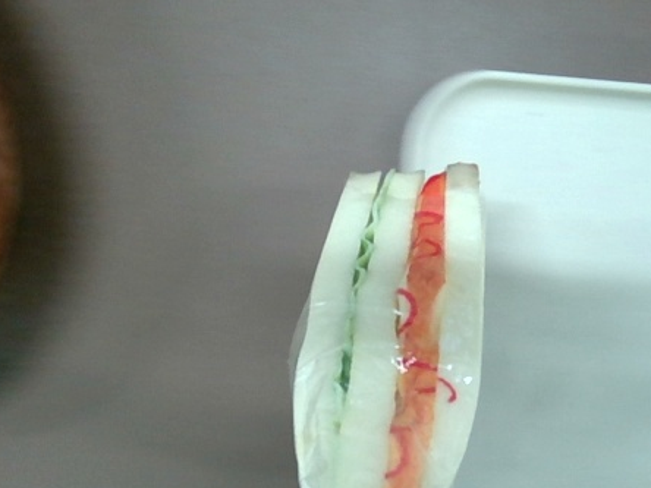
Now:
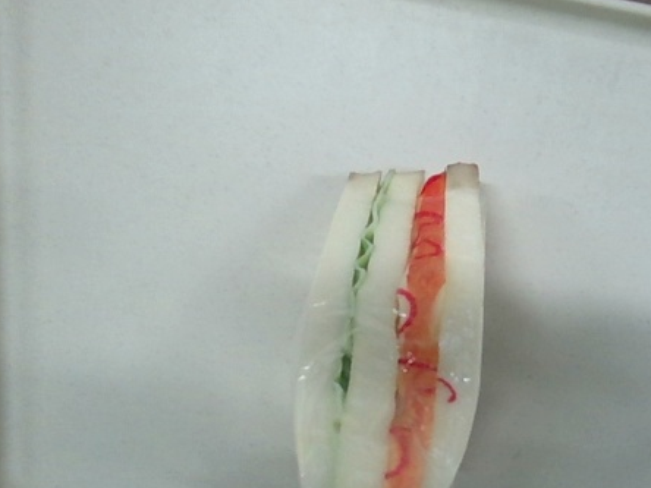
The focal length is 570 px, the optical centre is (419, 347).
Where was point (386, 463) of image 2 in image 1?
moved
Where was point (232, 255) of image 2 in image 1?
[600, 331]
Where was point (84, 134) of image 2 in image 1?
[486, 246]
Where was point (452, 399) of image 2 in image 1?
moved
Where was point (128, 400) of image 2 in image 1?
[501, 451]
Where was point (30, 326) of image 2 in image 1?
hidden
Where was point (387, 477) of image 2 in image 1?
moved
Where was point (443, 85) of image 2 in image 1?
out of view
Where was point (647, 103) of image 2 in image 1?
out of view
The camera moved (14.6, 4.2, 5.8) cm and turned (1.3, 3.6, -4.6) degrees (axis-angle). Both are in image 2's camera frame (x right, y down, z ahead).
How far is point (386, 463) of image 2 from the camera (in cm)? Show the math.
Same point in image 1: it moved, so can't triangulate
Depth ≈ 13.8 cm
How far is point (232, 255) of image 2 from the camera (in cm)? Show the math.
Same point in image 1: (600, 331)
Lens distortion: small
Without the rotation = (600, 331) rotated by (-1.3, -3.6, 4.6) degrees = (561, 357)
Parallax in x = 561 - 232 = 329 px
Pixels from centre = 561 - 419 = 142 px
Depth = (focal length · move right - pixels from centre · move ahead) / parallax = (570 · 14.6 - 142 · 5.8) / 329 = (8322 - 823.6) / 329 = 7498.4 / 329 = 22.8 cm
